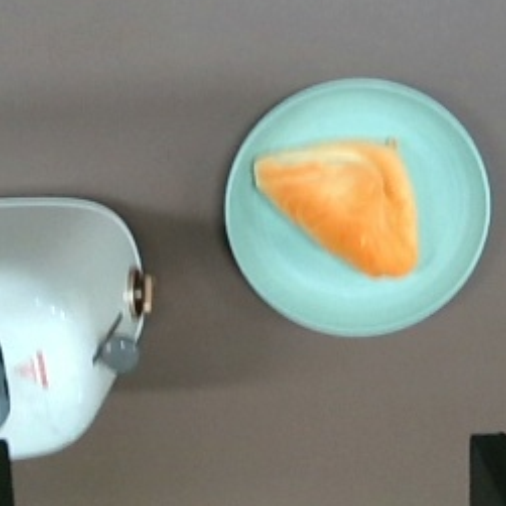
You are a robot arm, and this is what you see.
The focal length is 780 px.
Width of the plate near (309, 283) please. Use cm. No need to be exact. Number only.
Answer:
20
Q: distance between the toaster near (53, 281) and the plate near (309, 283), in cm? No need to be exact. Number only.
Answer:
21
